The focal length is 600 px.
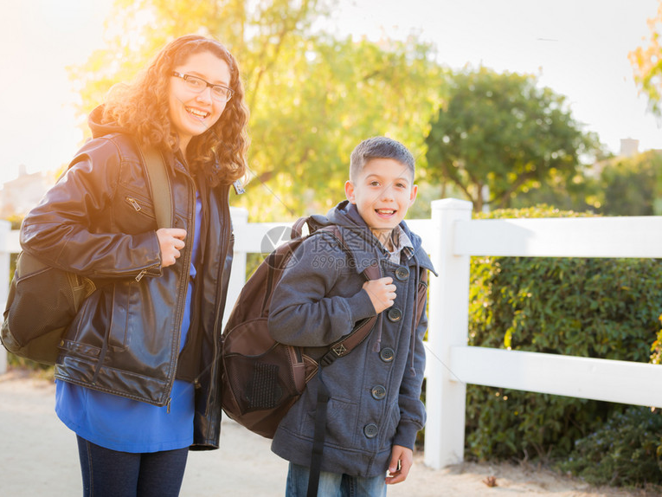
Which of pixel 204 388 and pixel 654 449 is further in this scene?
pixel 654 449

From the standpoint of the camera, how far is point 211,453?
407 cm

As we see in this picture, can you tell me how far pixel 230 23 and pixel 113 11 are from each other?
102 inches

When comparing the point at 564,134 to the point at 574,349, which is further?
the point at 564,134

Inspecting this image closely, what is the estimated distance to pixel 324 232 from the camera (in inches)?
72.9

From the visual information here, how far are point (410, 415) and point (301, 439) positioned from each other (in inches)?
14.5

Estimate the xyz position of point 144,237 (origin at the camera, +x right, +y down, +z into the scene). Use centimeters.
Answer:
(-50, -3, 162)

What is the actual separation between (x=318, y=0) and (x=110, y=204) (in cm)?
1318

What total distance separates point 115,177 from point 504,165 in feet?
122

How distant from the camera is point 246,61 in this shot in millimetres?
12803

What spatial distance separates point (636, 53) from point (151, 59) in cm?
1512

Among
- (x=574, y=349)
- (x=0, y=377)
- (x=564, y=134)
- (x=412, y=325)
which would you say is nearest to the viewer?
(x=412, y=325)

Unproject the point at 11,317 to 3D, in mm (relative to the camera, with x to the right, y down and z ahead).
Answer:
(-847, 182, 1579)

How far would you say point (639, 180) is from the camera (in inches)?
1541

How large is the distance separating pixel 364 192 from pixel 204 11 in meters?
11.7

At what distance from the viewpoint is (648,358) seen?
12.0 ft

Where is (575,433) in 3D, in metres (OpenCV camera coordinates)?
(1.57, 1.19, 3.86)

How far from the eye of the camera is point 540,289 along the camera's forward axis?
12.3 feet

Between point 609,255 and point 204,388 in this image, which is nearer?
point 204,388

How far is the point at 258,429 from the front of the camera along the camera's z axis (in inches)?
73.9

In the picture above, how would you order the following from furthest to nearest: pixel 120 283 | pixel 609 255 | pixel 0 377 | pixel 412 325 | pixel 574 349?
pixel 0 377
pixel 574 349
pixel 609 255
pixel 412 325
pixel 120 283

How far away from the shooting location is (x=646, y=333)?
3682 millimetres

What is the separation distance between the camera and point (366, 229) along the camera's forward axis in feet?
6.21
